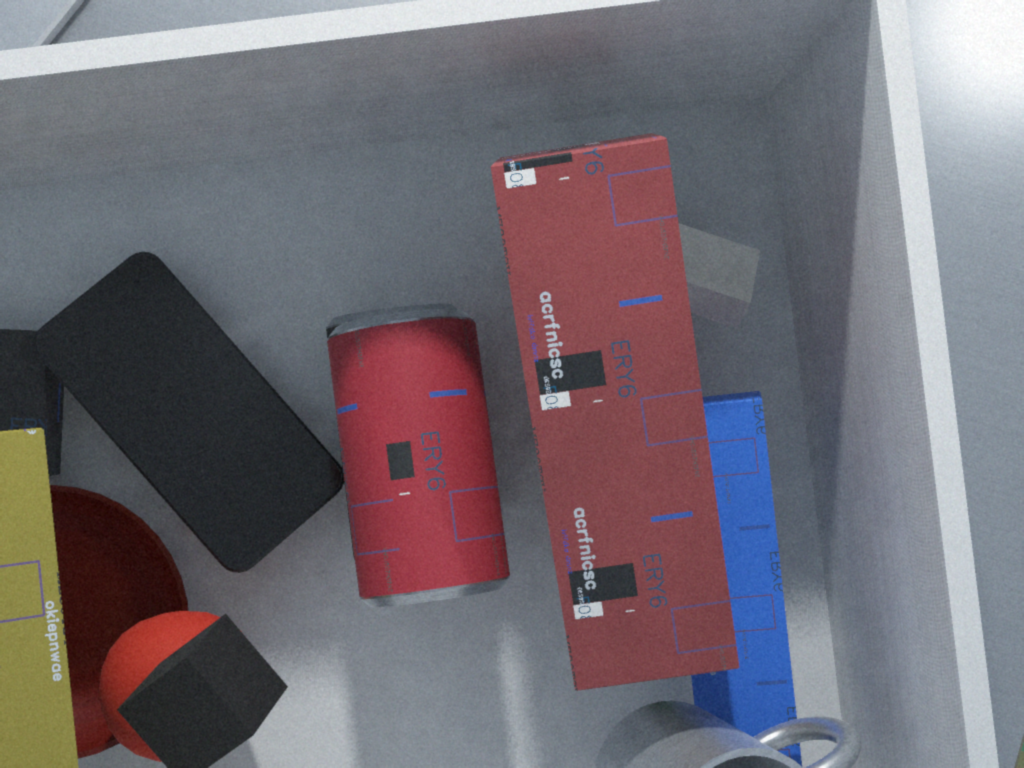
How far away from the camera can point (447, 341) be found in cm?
60.4

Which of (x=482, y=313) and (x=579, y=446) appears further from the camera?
(x=482, y=313)

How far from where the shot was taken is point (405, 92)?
2.016ft

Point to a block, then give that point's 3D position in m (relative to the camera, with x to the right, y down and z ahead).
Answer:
(204, 698), at (-0.125, 0.128, 0.581)

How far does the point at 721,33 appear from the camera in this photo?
1.888 feet

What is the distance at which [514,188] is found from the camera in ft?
1.75

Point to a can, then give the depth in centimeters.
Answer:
(417, 457), 59.2 centimeters

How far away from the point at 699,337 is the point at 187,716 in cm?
31.5

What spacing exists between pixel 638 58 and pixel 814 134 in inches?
3.56

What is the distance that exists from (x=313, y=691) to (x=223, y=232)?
0.24 m

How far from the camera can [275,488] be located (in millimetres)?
698

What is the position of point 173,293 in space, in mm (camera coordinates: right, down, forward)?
(-167, -45, 703)

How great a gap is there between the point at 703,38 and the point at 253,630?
0.37 m

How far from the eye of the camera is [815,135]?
2.072ft

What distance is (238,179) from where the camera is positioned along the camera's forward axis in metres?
0.73

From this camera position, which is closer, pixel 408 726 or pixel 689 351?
pixel 689 351

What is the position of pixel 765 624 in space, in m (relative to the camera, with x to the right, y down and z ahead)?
(0.114, 0.108, 0.638)

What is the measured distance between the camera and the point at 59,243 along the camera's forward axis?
2.392ft

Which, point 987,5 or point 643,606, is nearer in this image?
point 643,606
